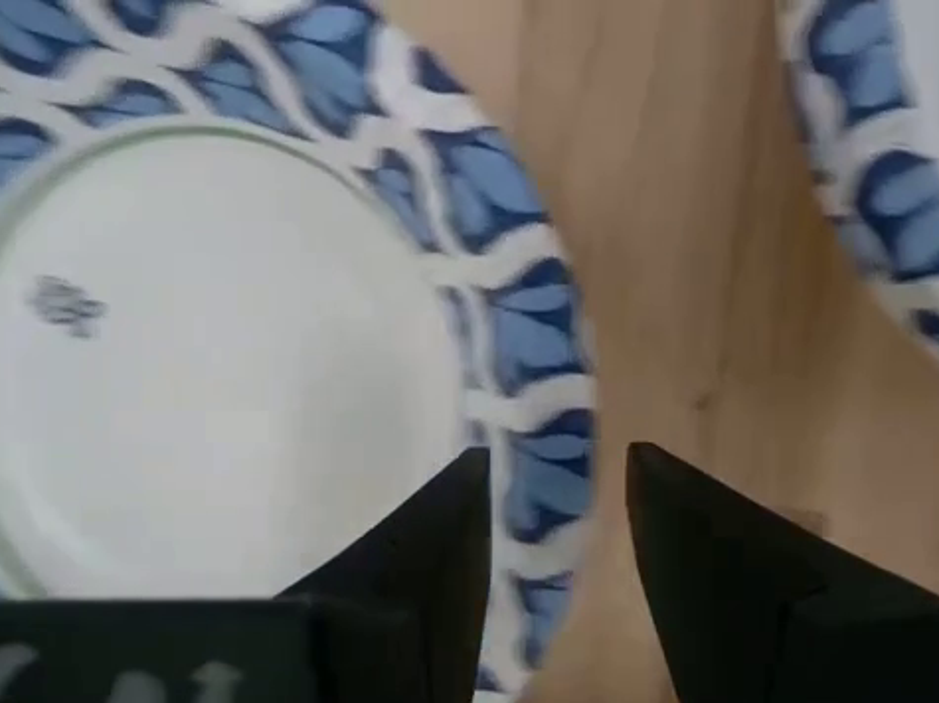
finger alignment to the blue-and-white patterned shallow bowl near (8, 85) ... Left by 10.6 cm, then up by 6.4 cm.
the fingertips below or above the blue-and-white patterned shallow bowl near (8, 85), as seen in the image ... Below.
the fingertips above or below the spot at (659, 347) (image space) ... Below.
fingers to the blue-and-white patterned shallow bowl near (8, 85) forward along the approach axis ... 3.9 cm.
